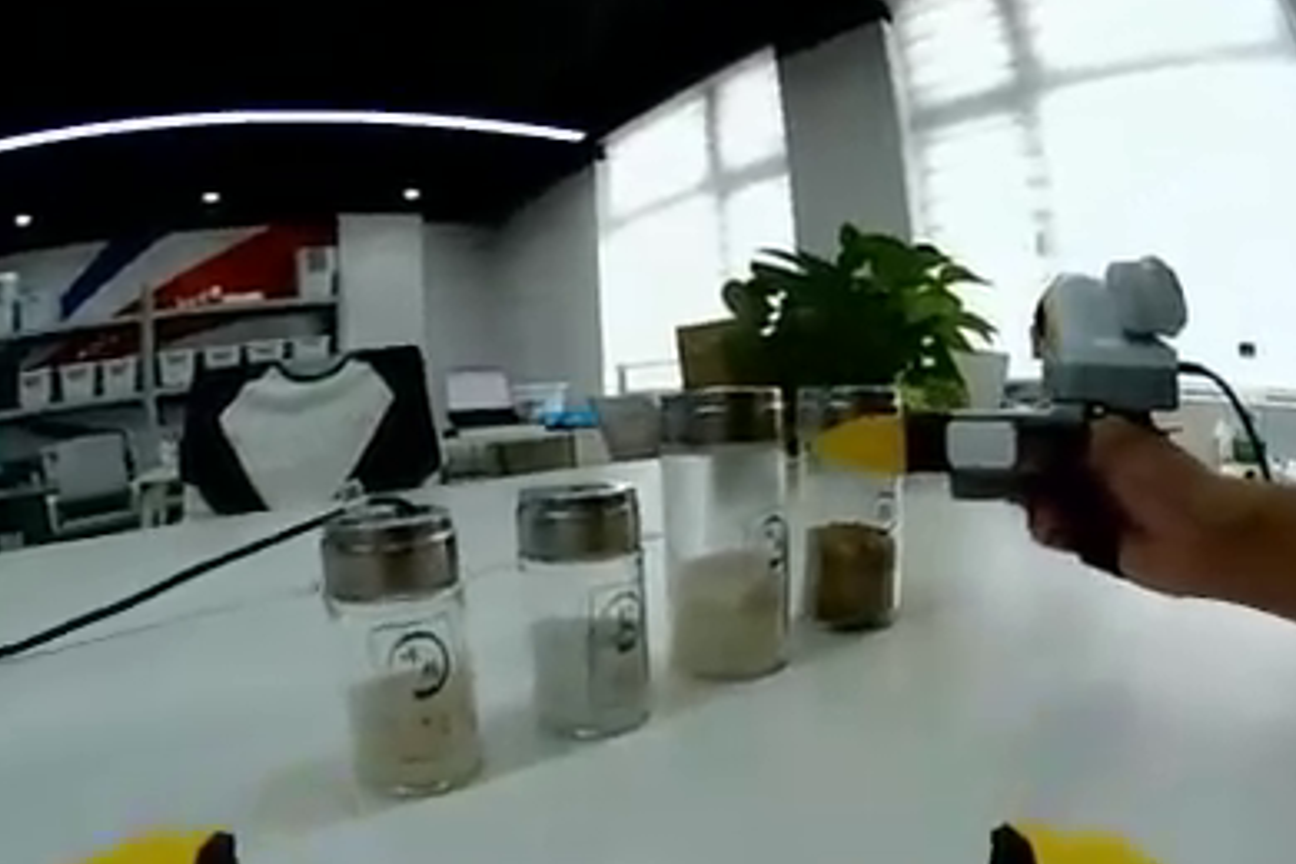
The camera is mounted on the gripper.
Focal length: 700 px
**Question:** How wide should I open the fingers to get around the seasoning bottle @ x=579, y=530 in centimeters? Roughly is fine. Spell it out.
**Answer:** Four centimetres.

**Question:** The seasoning bottle @ x=579, y=530 — how long is it in centimeters? Roughly is fine. Spell it out.
**Answer:** Nine centimetres.

**Question:** Which is further off, the seasoning bottle @ x=579, y=530 or the plant @ x=875, y=314?
**Answer:** The plant.

**Question:** Could you work out the distance between the plant @ x=875, y=314 and the seasoning bottle @ x=579, y=530 in centimeters? Roughly is fine. Spell it out.
**Answer:** Seventy-seven centimetres.

